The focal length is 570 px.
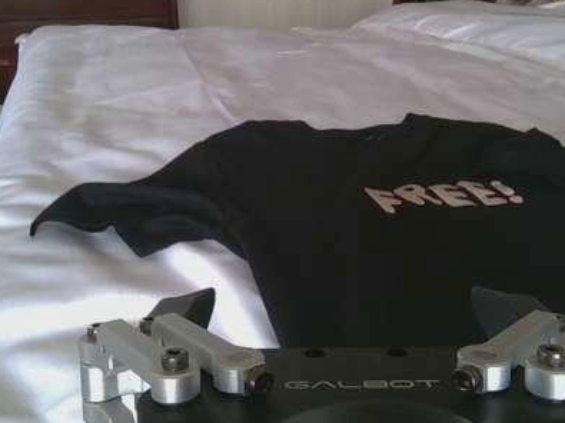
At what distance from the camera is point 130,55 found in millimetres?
1179

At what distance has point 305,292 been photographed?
0.400 meters

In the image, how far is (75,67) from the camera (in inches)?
43.87

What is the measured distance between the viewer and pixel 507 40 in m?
1.333

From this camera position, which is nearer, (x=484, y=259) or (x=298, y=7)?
(x=484, y=259)

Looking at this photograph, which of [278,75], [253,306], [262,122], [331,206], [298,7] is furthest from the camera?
[298,7]

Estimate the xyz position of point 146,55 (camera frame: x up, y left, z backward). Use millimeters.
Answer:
(324, 280, -1163)

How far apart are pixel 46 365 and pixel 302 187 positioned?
28.5 cm

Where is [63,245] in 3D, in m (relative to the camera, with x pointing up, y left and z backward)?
(-0.027, 0.177, -0.472)

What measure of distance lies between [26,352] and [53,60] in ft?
3.203

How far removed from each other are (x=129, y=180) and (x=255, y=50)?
71.5 cm

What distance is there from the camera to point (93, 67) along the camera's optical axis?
3.604ft

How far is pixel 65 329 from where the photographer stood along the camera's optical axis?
1.257ft

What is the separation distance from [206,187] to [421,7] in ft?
4.746

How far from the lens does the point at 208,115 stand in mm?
788

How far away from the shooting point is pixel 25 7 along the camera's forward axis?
9.181 ft

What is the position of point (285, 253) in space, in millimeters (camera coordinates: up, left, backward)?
(-32, -3, -440)

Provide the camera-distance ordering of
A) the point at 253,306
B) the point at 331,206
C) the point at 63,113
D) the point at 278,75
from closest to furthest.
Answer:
1. the point at 253,306
2. the point at 331,206
3. the point at 63,113
4. the point at 278,75

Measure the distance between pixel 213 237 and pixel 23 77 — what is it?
84.9 centimetres

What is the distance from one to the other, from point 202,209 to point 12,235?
163 millimetres

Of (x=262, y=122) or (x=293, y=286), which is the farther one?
(x=262, y=122)

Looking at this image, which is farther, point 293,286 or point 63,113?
point 63,113

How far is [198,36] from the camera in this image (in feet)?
4.637
